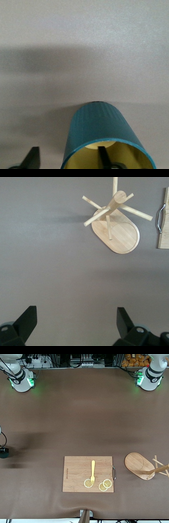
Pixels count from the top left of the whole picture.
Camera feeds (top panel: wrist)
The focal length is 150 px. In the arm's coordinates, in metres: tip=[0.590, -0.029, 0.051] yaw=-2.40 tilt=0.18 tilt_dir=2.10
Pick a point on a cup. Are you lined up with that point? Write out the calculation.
Cup: pixel (95, 123)
Where the gripper would land: (68, 152)
Gap right in the picture ≈ 0.027 m
Gap up in the picture ≈ 0.038 m
Picture right, in the arm's axes = (cos(yaw), sin(yaw)) = (cos(-2.40), sin(-2.40)) = (-0.737, -0.675)
Picture up, in the arm's axes = (-sin(yaw), cos(yaw)) = (0.675, -0.737)
Move = gap right × picture right + gap up × picture up = 0.027 × (-0.737, -0.675) + 0.038 × (0.675, -0.737) = (0.006, -0.046) m
Target = tip + move = (0.590, -0.029) + (0.006, -0.046) = (0.596, -0.075) m
Length of the move = √(0.006² + (-0.046)²) = 0.046 m
Lined up (within 0.02 m)? 0.046 ≥ 0.02, so no
